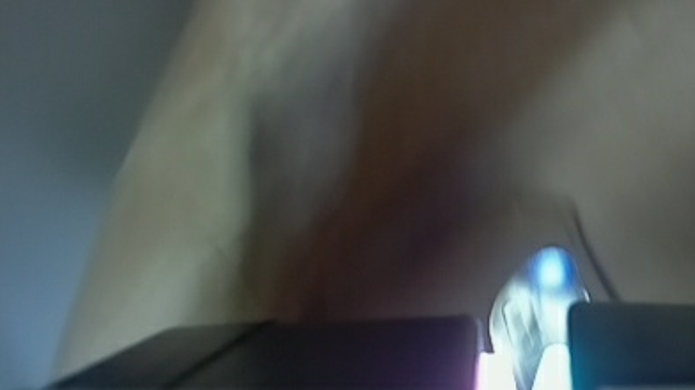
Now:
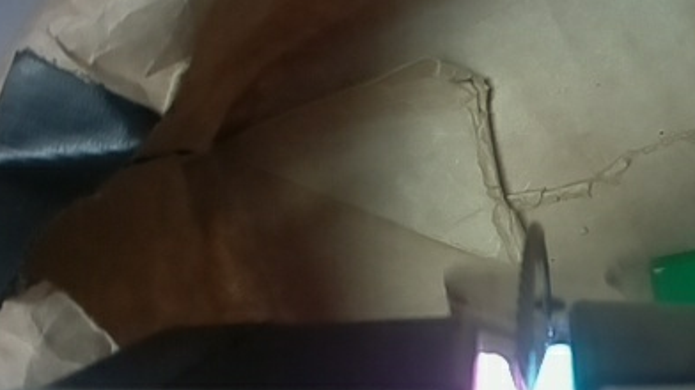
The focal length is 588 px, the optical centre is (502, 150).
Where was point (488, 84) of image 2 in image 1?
[571, 204]
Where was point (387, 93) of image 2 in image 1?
[464, 246]
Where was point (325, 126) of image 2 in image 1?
[408, 301]
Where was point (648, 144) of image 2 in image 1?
out of view
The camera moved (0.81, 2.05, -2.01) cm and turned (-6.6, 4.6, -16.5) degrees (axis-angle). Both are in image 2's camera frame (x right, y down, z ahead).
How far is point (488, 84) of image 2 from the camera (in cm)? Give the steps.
In image 1: (571, 204)
Lens distortion: small
Corrected for the turn = (571, 204) rotated by (6.6, -4.6, 16.5) degrees = (516, 147)
Disparity in y = 147 - 84 = 63 px
Pixels from centre = 147 - 150 = -3 px
Depth = (focal length × move down - pixels from centre × move ahead) / disparity = (588 × 2.05 - (-3) × (-2.01)) / 63 = (1205.4 - 6.03) / 63 = 1199.37 / 63 = 19.0 cm
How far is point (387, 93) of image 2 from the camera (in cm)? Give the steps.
In image 1: (464, 246)
Lens distortion: small
Corrected for the turn = (464, 246) rotated by (6.6, -4.6, 16.5) degrees = (401, 158)
Disparity in y = 158 - 93 = 65 px
Pixels from centre = 158 - 150 = 8 px
Depth = (focal length × move down - pixels from centre × move ahead) / disparity = (588 × 2.05 - 8 × (-2.01)) / 65 = (1205.4 - (-16.08)) / 65 = 1221.48 / 65 = 18.8 cm
